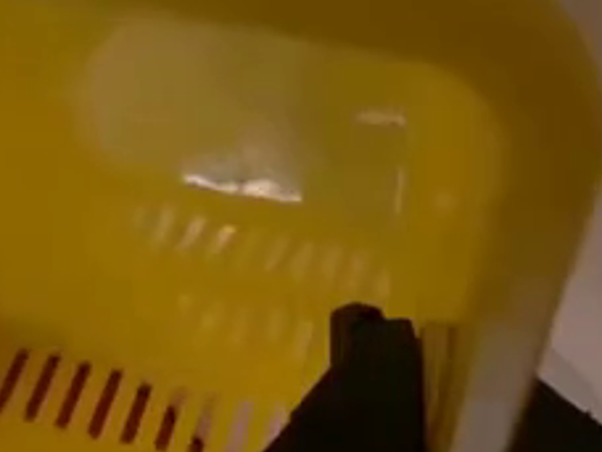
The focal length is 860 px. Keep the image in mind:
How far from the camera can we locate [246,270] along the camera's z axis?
169 mm

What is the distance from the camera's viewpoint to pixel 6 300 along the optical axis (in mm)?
200

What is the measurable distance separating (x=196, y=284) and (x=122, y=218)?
0.81 inches

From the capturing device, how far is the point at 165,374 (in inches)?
8.02

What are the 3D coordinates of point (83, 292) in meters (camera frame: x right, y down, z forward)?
(-0.048, 0.014, 0.191)

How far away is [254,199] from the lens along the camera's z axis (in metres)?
0.15

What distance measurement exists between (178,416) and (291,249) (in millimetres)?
63

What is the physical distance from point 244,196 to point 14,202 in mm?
51

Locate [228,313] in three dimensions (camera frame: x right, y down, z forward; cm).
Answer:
(-1.5, 1.8, 18.0)

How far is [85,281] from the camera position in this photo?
18.7 centimetres

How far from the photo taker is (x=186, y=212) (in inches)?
6.39

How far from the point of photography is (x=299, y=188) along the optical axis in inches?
5.85

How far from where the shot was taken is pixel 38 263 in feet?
0.61

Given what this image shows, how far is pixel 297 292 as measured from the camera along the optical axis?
0.17 metres

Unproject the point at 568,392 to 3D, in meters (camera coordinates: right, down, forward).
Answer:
(0.044, 0.027, 0.138)
